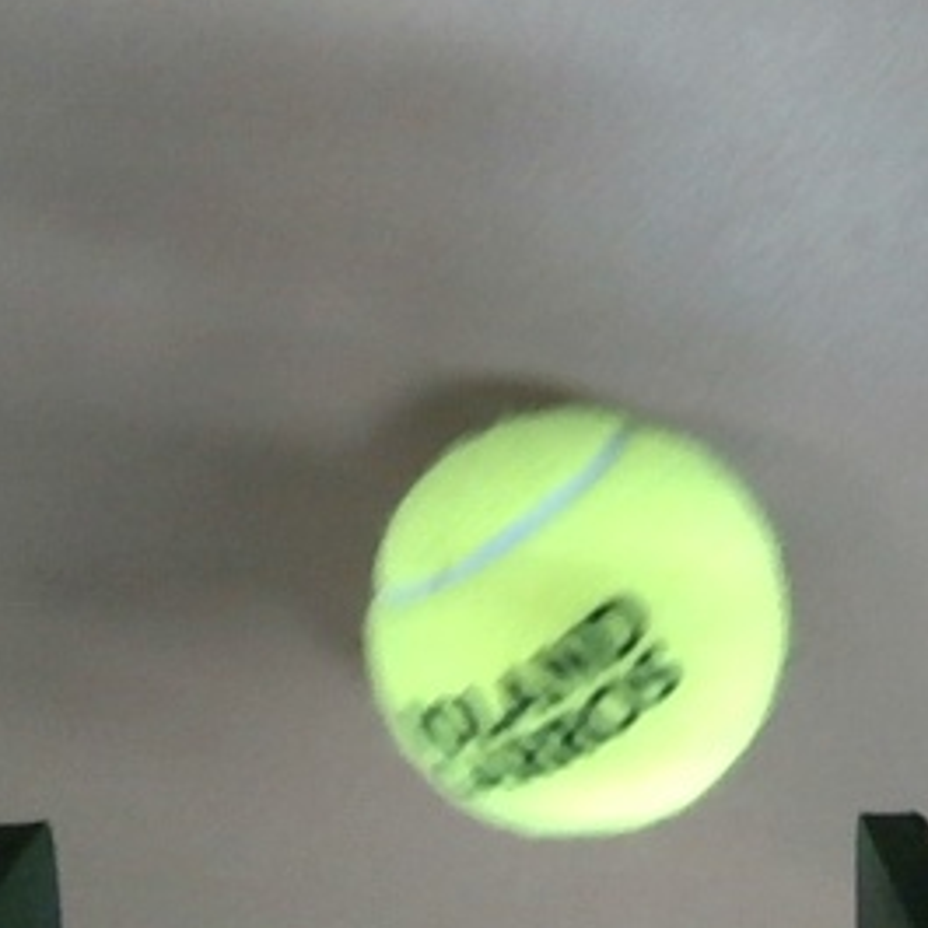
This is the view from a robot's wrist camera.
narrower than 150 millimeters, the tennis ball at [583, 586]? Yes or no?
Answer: Yes
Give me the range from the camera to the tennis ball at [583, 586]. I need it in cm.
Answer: 19.5 centimeters
